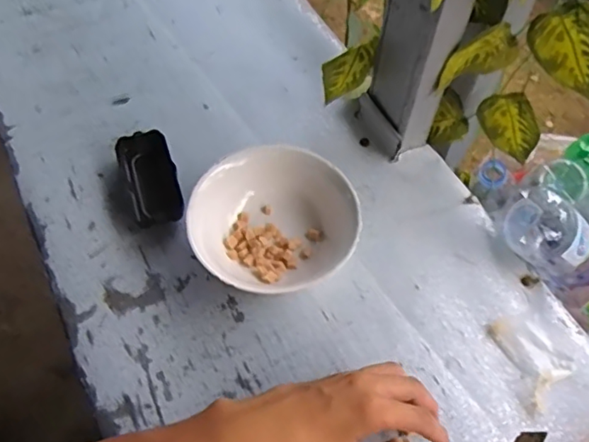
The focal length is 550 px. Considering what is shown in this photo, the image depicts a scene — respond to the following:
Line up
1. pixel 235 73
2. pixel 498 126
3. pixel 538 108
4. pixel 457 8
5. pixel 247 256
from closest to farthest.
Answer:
pixel 457 8 → pixel 247 256 → pixel 498 126 → pixel 235 73 → pixel 538 108

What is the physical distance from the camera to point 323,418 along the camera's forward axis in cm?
37.6

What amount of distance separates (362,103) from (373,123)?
0.090ft

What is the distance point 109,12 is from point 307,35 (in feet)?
0.86

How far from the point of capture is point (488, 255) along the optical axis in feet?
1.78

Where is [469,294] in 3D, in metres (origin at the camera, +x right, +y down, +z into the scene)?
(0.167, 0.070, 0.519)

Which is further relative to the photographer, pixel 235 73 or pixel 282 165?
pixel 235 73

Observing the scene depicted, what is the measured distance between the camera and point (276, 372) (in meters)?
0.48

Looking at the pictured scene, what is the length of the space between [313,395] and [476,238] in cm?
26.0

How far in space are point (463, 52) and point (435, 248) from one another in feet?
0.62

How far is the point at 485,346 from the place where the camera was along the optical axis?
1.604 ft

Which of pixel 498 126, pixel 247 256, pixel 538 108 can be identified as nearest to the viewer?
pixel 247 256

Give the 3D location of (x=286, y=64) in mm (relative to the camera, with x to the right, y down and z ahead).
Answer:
(-10, -194, 679)

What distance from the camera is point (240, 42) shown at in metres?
0.71

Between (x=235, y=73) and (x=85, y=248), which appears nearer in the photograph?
(x=85, y=248)

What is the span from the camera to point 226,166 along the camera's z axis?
53.6 centimetres

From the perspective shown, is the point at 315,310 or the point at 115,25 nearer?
the point at 315,310

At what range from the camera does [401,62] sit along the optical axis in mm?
543

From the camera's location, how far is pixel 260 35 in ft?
2.33

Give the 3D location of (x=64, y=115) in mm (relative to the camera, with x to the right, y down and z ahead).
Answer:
(-261, -120, 629)

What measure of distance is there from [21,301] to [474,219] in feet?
3.46

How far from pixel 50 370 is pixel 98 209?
2.696 ft

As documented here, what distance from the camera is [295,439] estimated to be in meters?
0.37
